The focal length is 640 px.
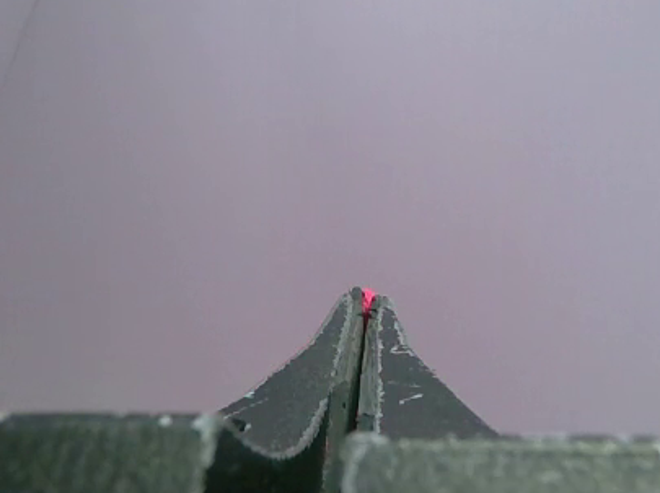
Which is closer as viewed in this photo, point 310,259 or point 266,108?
point 266,108

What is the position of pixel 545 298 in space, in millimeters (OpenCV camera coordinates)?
(247, 60, 713)

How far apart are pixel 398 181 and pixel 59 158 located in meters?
0.344

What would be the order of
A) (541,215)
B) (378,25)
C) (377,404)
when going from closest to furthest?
1. (377,404)
2. (378,25)
3. (541,215)

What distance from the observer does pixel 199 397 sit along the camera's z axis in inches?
30.31

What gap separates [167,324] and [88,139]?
0.217 m

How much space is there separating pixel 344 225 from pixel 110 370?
1.051 ft

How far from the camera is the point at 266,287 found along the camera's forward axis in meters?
0.716

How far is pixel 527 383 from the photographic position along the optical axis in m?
0.755

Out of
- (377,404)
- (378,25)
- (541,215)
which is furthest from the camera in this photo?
(541,215)

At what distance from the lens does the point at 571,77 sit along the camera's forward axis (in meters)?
0.621

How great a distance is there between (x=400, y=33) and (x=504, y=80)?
4.53 inches

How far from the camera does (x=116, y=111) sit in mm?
649

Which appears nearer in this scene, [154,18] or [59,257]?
[154,18]

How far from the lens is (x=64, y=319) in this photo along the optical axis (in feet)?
2.412

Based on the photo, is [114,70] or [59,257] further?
[59,257]

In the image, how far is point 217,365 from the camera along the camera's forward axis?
0.753m

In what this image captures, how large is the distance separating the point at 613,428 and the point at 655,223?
0.908ft

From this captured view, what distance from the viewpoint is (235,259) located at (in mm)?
704

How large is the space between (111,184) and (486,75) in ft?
1.305

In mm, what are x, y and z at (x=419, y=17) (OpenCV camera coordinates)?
(87, -222, 607)

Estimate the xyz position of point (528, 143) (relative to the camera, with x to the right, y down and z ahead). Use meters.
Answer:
(0.208, -0.107, 0.648)

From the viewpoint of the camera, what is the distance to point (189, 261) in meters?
0.706
